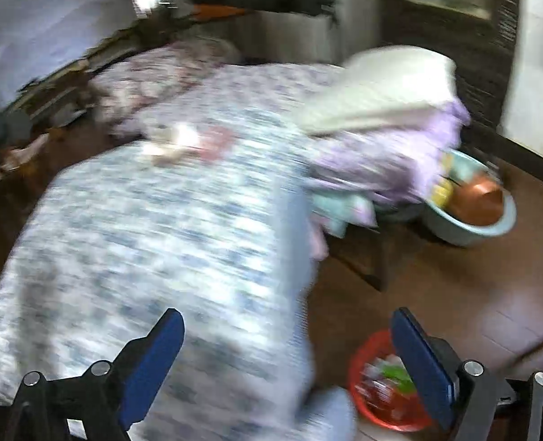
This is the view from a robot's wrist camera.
**Question:** camera to the basket at column 382, row 384 distance pls
**Answer:** 48 centimeters

**Question:** How far does pixel column 403, row 92 sit from pixel column 59, row 271?
**Answer:** 62 centimeters

**Question:** I'd like the distance from the camera to pixel column 426, row 236.
**Answer:** 82 centimeters

**Question:** How far away does the floor at column 490, row 289 sit from the point where this was shot?
**Answer:** 64 centimeters

